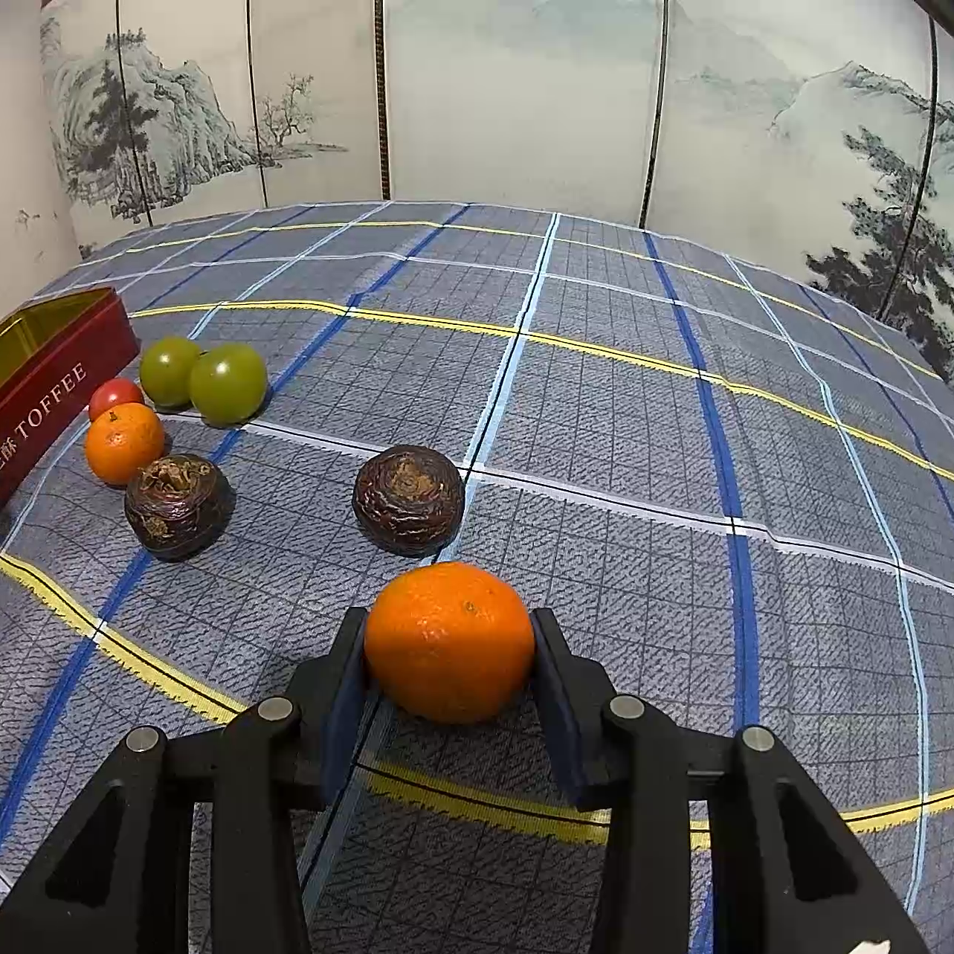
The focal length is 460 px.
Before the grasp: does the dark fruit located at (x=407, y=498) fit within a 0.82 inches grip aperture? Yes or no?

no

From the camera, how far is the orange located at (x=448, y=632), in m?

0.095 metres

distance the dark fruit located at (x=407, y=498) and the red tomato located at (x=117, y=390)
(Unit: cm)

15.9 centimetres

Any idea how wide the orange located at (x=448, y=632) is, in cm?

3.9 centimetres

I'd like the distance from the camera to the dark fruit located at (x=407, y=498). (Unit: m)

0.134 metres

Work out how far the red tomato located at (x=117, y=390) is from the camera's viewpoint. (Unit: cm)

17.3 centimetres

